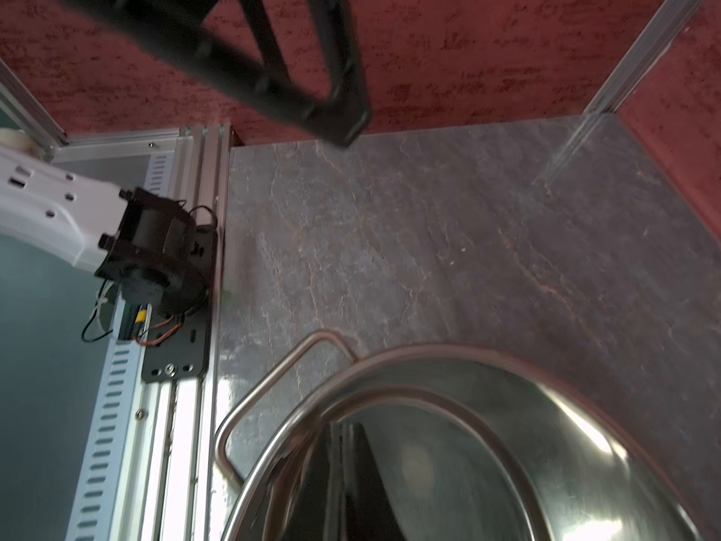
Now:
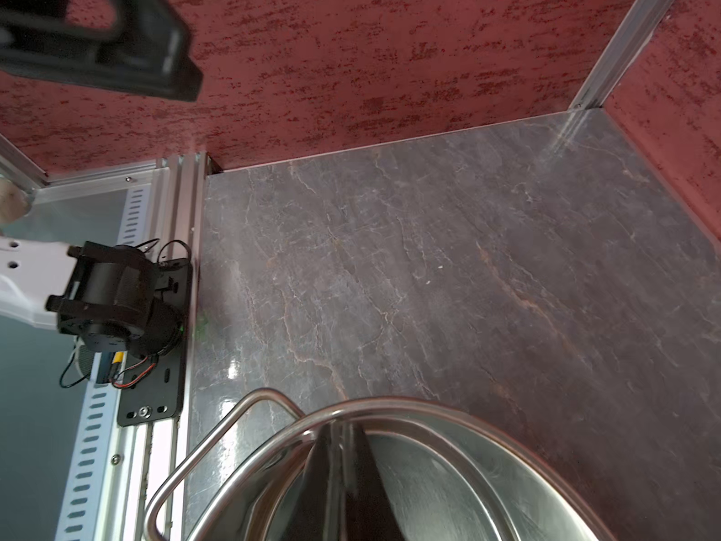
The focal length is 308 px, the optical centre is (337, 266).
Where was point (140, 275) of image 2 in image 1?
[185, 228]
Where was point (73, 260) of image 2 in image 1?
[125, 202]
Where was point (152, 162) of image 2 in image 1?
[175, 131]
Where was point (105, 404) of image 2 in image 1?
[128, 361]
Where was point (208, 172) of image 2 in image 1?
[231, 144]
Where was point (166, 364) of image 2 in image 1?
[192, 325]
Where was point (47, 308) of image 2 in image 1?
[100, 245]
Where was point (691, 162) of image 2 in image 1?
[700, 168]
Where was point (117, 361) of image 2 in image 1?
[140, 320]
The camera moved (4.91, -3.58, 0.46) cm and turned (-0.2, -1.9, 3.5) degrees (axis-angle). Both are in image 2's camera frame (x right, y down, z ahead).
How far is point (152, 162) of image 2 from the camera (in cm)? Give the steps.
Match in image 1: (175, 131)
Lens distortion: small, but non-square pixels can throw off triangulation
Estimated depth ≈ 54.8 cm
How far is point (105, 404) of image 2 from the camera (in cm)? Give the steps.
Match in image 1: (128, 361)
Lens distortion: small, but non-square pixels can throw off triangulation
Estimated depth ≈ 36.5 cm
